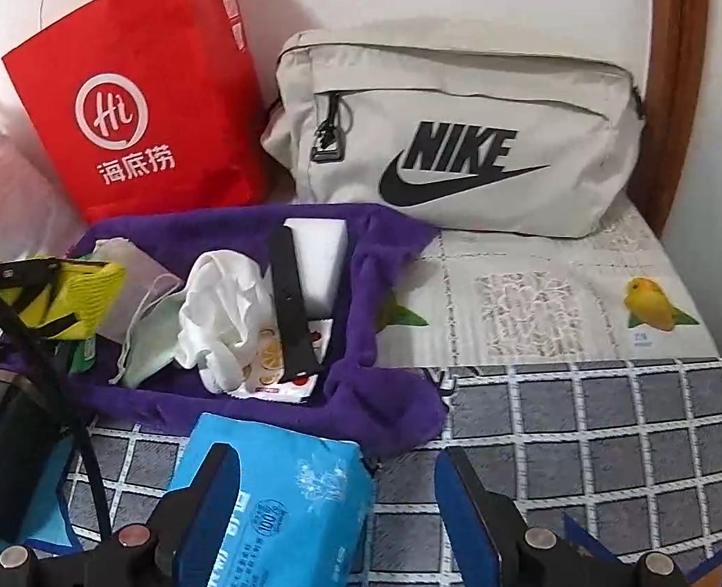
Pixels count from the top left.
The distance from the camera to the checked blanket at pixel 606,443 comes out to 21.4 centimetres.
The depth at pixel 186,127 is 35.3 centimetres.
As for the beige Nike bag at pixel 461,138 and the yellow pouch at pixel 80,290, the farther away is the beige Nike bag.
